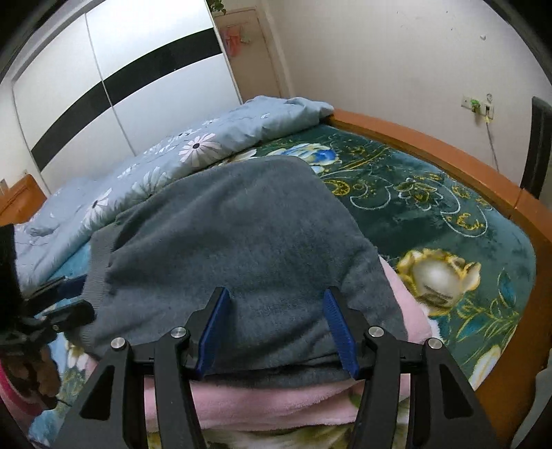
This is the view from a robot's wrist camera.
[request] How far away does the point at (330, 374) sit from the point where this was shot, in millimetres? Format: JSON
[reply] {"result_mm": 99}
[request] Estimate depth: the point at (403, 101). Answer in millimetres. Format: JSON
[reply] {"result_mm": 1195}
[request] How far is the point at (181, 244) to the point at (330, 374), in millimetres? Format: JSON
[reply] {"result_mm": 122}
[request] How far is the point at (294, 183) from where the picture was taken, in millimetres? Format: JSON
[reply] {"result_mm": 148}
[request] Out of the point at (301, 63) and the point at (181, 244), which is closer in? Format: JSON
[reply] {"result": "point at (181, 244)"}
[request] Estimate the distance from the camera to the point at (263, 255). Answer in millimetres. Format: JSON
[reply] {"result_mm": 121}
[request] I'd like to know the distance between the point at (294, 183) and the point at (301, 63). Answer in millimetres. Format: JSON
[reply] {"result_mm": 3003}
